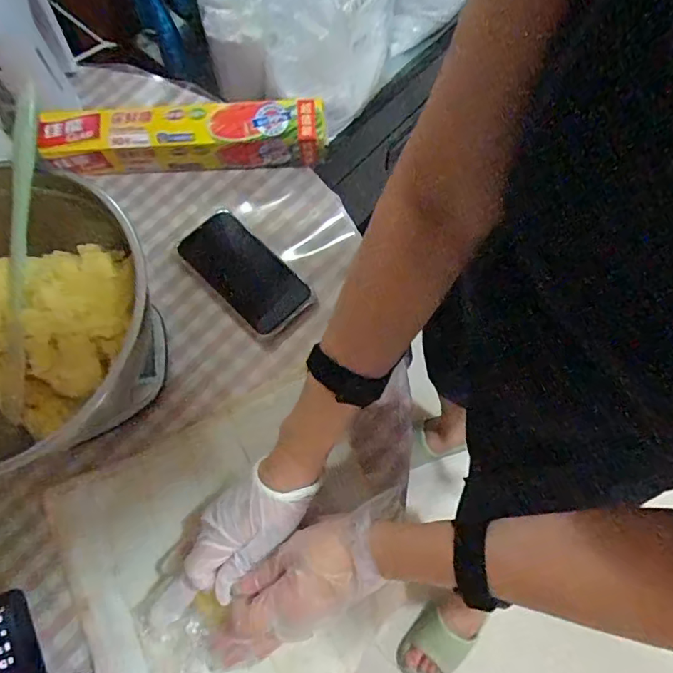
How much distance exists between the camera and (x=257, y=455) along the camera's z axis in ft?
1.633

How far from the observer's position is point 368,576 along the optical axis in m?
0.377

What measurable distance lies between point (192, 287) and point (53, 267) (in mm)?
146

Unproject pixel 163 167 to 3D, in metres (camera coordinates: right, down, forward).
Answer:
(-0.199, -0.195, 0.594)

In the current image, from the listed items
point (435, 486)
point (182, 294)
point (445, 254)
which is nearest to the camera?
point (445, 254)

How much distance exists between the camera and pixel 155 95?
64.6 centimetres

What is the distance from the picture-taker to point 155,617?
0.418 meters

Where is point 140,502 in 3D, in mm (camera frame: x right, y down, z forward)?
(-185, 157, 479)

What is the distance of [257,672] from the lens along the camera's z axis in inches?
16.23

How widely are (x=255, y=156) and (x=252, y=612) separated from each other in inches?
18.16

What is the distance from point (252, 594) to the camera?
388mm

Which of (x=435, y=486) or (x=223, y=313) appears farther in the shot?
(x=435, y=486)

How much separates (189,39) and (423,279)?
29.46 inches

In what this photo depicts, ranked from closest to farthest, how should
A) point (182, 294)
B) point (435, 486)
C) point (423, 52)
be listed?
point (182, 294)
point (423, 52)
point (435, 486)

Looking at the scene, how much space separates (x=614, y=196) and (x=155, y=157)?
465mm

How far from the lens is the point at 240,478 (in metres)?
0.487

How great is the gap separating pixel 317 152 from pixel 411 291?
0.881 ft

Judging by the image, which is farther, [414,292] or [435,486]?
[435,486]

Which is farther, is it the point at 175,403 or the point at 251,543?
the point at 175,403

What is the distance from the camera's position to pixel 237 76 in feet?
2.586

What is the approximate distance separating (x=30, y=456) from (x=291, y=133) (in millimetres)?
404

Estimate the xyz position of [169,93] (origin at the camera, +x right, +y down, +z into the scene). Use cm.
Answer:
(-20.9, -30.5, 64.7)

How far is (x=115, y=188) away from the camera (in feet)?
1.967
